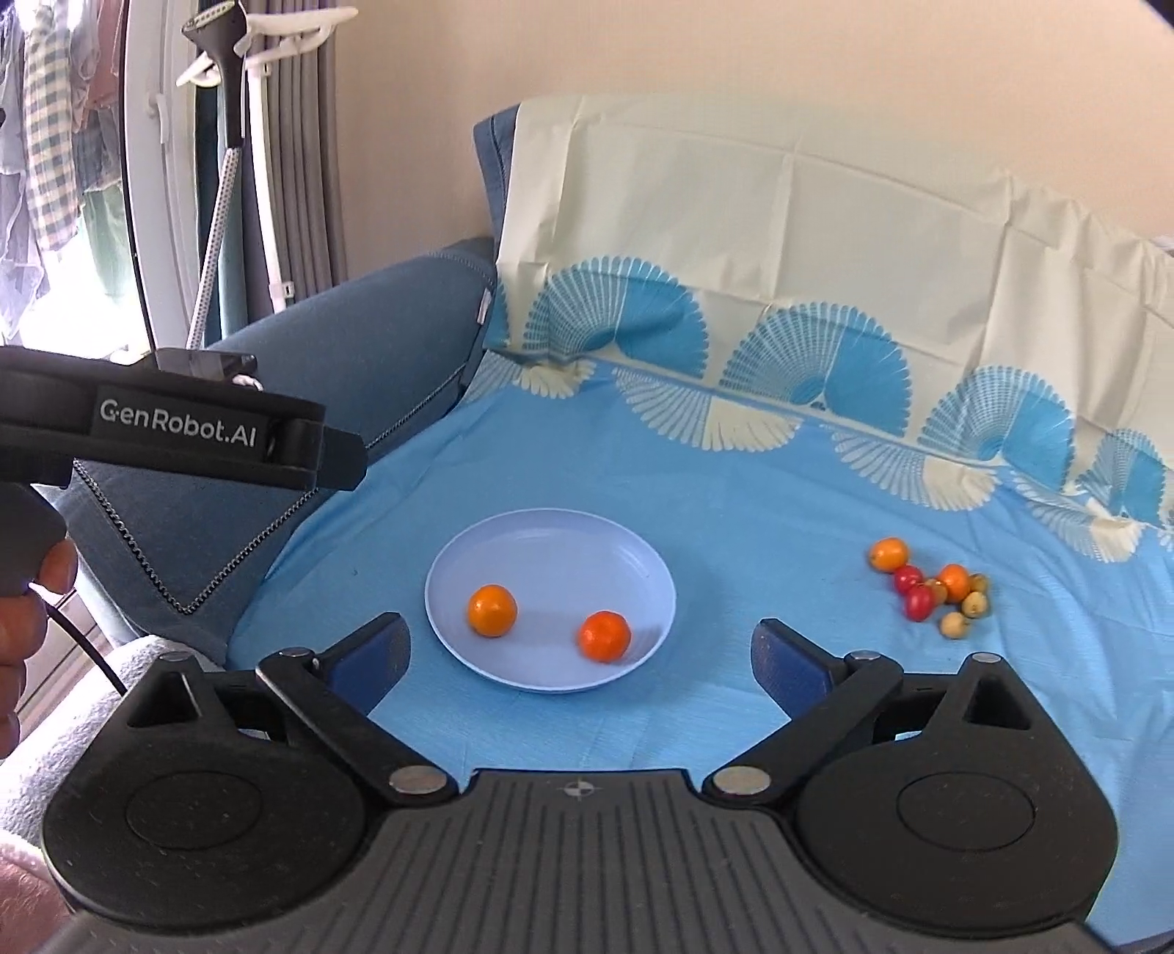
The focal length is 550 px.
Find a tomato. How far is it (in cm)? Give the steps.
Pixel: (605, 637)
Edges: (594, 660), (614, 612)
Span in pixels = sqrt((614 - 594)**2 + (660 - 612)**2) = 52 px
Physical span ~ 3.8 cm
Depth = focal length * physical span / span in pixels = 550 * 3.8 / 52 = 40.2 cm
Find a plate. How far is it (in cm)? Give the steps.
Pixel: (569, 564)
Edges: (425, 601), (675, 601)
Span in pixels = 675 - 425 = 250 px
Physical span ~ 19.4 cm
Depth = focal length * physical span / span in pixels = 550 * 19.4 / 250 = 42.7 cm
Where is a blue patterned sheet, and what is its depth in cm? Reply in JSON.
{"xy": [764, 528], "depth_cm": 52.6}
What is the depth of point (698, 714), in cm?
35.7
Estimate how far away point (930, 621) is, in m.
0.424
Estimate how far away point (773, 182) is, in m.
0.597
